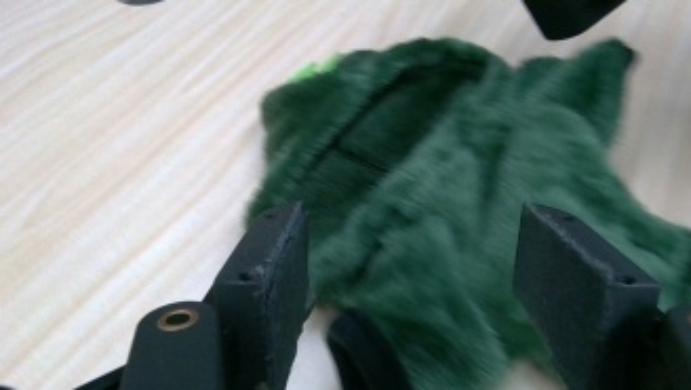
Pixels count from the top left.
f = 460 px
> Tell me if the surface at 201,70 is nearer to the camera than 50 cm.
Yes
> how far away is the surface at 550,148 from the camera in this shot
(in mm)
160 mm
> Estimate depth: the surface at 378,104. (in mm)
190 mm
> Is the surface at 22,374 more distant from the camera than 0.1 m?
Yes
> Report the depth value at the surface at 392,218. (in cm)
16.0 cm
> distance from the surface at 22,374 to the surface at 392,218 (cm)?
14.9 cm
